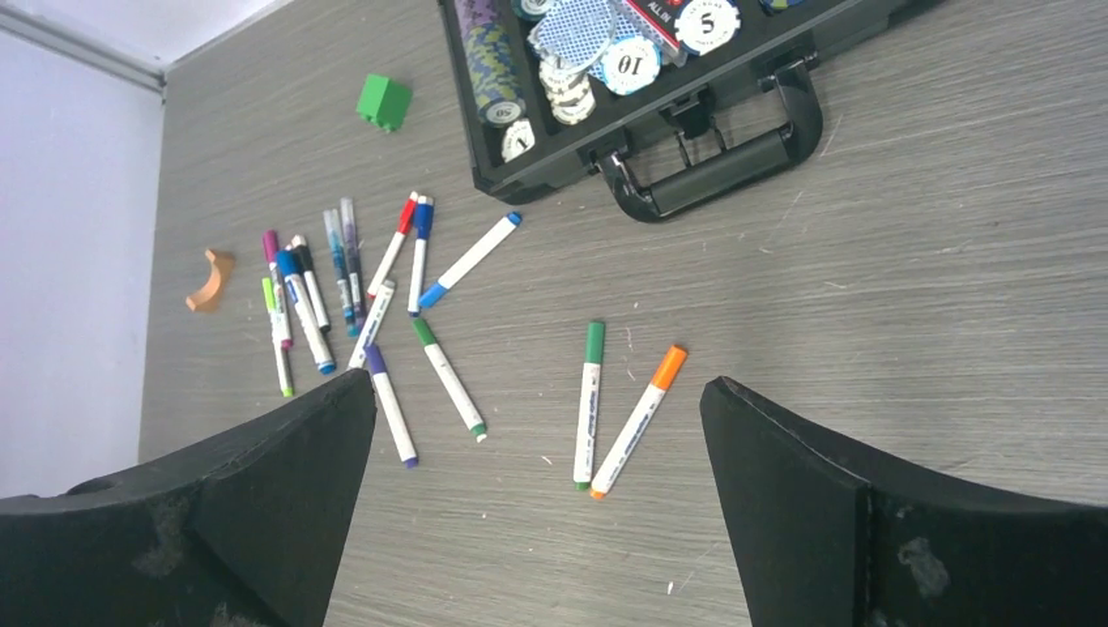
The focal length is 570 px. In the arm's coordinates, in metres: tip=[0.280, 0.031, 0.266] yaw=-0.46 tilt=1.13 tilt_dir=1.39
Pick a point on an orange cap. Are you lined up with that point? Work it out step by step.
Orange cap: pixel (674, 358)
Where the gripper would land if it went straight down: (742, 407)
Gap right in the image ≈ -0.040 m
Gap up in the image ≈ 0.034 m
Image right, in the arm's axes = (cos(yaw), sin(yaw)) = (cos(-0.46), sin(-0.46)) = (0.896, -0.444)
Image up, in the arm's axes = (-sin(yaw), cos(yaw)) = (0.444, 0.896)
Move = gap right × image right + gap up × image up = -0.040 × (0.896, -0.444) + 0.034 × (0.444, 0.896) = (-0.021, 0.048) m
Target = tip + move = (0.280, 0.031) + (-0.021, 0.048) = (0.259, 0.079) m
Length of the move = √((-0.021)² + 0.048²) = 0.052 m
Lined up (within 0.02 m)? 0.052 ≥ 0.02, so no
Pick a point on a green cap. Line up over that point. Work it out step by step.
Green cap: pixel (593, 345)
Where the gripper would land if it went straight down: (742, 407)
Gap right in the image ≈ -0.101 m
Gap up in the image ≈ 0.047 m
Image right, in the arm's axes = (cos(yaw), sin(yaw)) = (cos(-0.46), sin(-0.46)) = (0.896, -0.444)
Image up, in the arm's axes = (-sin(yaw), cos(yaw)) = (0.444, 0.896)
Move = gap right × image right + gap up × image up = -0.101 × (0.896, -0.444) + 0.047 × (0.444, 0.896) = (-0.070, 0.087) m
Target = tip + move = (0.280, 0.031) + (-0.070, 0.087) = (0.210, 0.118) m
Length of the move = √((-0.070)² + 0.087²) = 0.112 m
Lined up already (within 0.02 m)? 0.112 ≥ 0.02, so no
